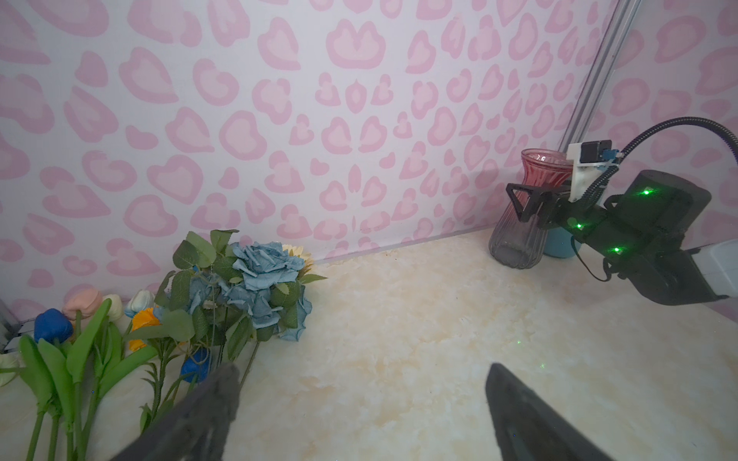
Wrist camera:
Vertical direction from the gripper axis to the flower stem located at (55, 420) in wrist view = down
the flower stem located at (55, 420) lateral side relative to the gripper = left
